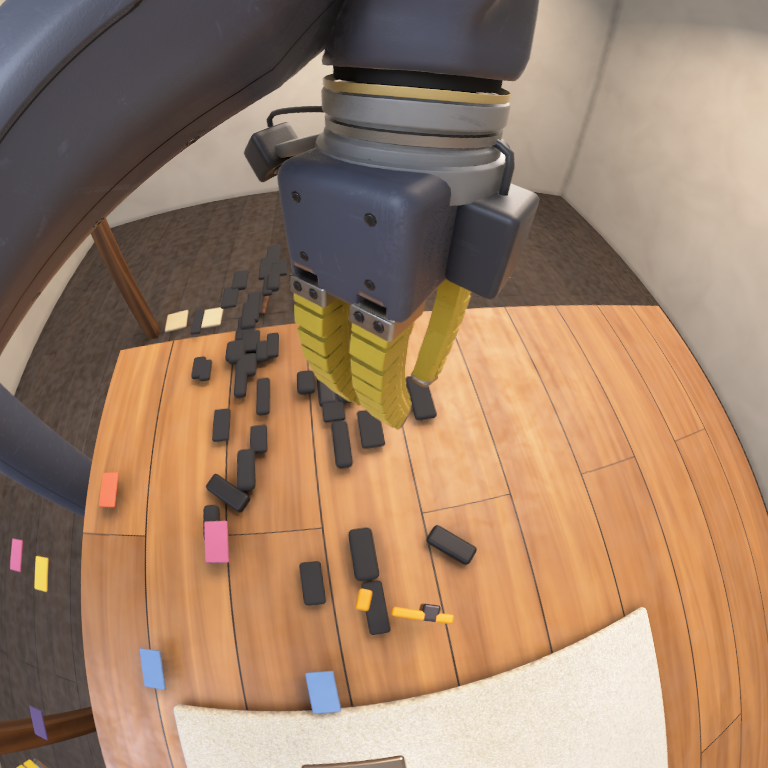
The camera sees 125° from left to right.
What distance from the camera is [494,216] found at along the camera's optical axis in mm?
97

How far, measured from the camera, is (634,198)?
1.852 m

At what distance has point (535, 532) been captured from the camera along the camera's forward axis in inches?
15.42

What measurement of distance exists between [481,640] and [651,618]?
0.263 metres

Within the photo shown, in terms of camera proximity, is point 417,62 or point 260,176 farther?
point 260,176

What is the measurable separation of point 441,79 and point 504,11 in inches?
1.08

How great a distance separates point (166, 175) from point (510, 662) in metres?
3.060

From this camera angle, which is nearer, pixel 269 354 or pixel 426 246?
pixel 426 246

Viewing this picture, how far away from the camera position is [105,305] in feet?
5.203

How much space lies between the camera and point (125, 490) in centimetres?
38.3

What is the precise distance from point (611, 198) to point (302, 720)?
10.417 feet

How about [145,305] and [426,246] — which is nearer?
[426,246]

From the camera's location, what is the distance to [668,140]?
1362mm

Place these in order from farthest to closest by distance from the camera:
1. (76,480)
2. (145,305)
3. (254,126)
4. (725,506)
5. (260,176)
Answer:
(254,126) → (145,305) → (76,480) → (725,506) → (260,176)

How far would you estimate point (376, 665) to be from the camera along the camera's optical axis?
29.8 centimetres

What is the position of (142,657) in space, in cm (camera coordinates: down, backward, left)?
(31.2, -24.7, 27.6)

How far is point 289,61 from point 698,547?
70.2 centimetres

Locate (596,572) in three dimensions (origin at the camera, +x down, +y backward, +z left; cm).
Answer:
(24.7, -35.7, -27.9)

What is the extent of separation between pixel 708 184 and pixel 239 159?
10.226 feet

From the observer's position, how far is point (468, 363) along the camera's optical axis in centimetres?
53.8

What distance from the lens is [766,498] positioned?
1055 mm

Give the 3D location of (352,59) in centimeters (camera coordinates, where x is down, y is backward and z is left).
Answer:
(-8.4, -6.4, 0.8)

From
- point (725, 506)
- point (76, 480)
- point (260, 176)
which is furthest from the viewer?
point (76, 480)
